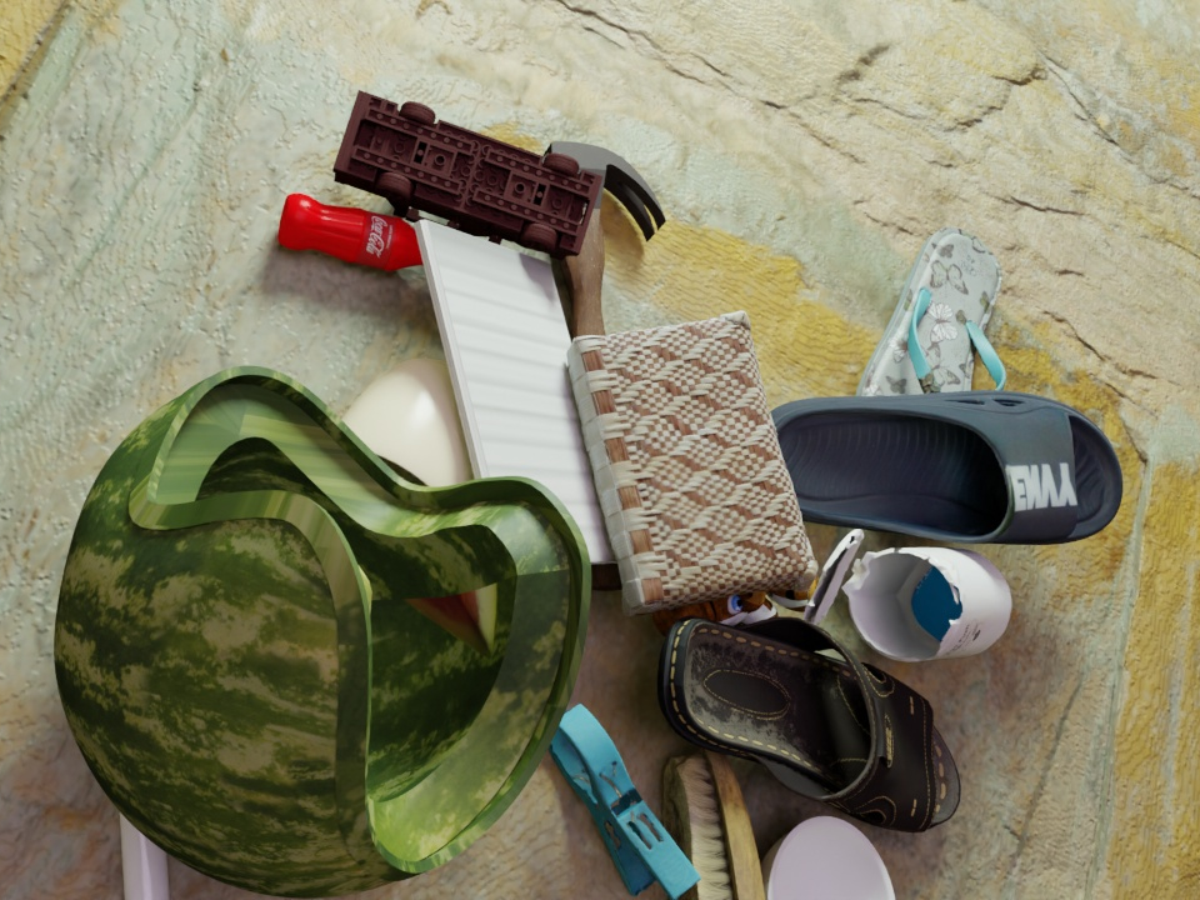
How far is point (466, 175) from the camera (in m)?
0.739
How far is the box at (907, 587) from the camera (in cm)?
75.5
